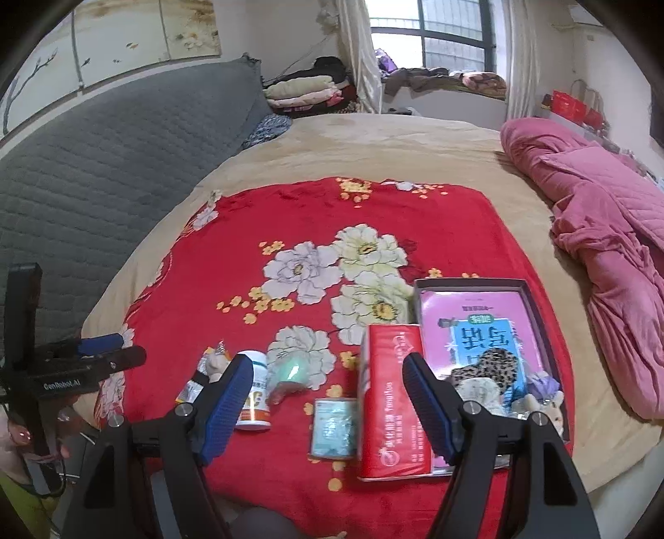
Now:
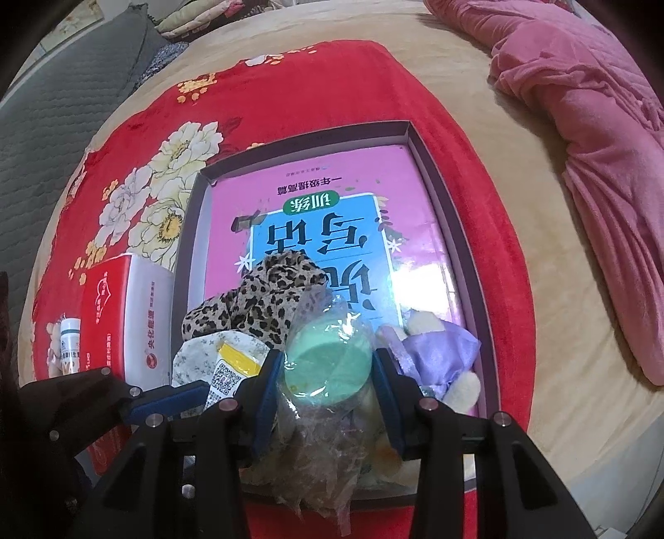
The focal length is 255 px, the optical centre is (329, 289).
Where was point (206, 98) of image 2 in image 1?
[369, 206]
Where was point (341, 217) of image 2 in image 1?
[496, 329]
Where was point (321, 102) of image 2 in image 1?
[467, 249]
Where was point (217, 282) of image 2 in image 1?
[435, 355]
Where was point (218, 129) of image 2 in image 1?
[398, 244]
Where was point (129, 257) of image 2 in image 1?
[419, 328]
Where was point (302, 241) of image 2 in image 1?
[480, 339]
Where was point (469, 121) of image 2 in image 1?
[541, 273]
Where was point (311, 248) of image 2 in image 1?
[485, 343]
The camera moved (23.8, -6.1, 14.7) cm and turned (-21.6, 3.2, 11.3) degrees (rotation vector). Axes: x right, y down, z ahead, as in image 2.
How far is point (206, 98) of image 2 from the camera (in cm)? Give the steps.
Match in image 1: (369, 206)
Lens distortion: too large to triangulate
Depth ≈ 33.7 cm
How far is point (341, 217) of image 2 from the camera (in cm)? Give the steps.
Match in image 1: (496, 329)
Lens distortion: too large to triangulate
Depth ≈ 20.7 cm
